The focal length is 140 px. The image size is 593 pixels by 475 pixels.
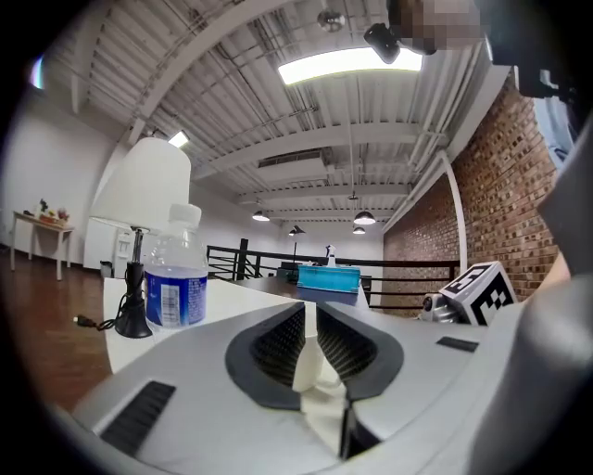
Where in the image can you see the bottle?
[176,277]

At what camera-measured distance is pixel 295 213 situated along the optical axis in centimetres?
527.7

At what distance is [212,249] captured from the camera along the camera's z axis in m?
2.524

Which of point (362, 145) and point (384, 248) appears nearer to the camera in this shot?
point (362, 145)

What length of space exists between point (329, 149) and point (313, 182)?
1318 mm

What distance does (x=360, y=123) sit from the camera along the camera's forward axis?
1.682 meters

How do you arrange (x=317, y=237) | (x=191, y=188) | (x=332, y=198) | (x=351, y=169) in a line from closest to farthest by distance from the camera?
(x=351, y=169), (x=191, y=188), (x=332, y=198), (x=317, y=237)

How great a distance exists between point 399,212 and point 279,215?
4122 millimetres

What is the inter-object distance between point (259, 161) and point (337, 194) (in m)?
2.103

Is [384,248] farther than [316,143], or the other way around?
[384,248]

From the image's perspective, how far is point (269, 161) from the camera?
2619 millimetres

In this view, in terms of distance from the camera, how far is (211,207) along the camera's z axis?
366.4 cm

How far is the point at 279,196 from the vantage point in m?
4.160

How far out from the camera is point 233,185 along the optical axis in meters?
3.994

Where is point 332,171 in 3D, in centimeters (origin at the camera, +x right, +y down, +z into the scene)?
(50.3, -122.9, 258.5)

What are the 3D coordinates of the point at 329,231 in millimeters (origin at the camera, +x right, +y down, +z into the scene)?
(875, -93, 5272)

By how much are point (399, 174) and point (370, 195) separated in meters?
0.878

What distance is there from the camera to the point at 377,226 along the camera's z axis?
480.4 cm
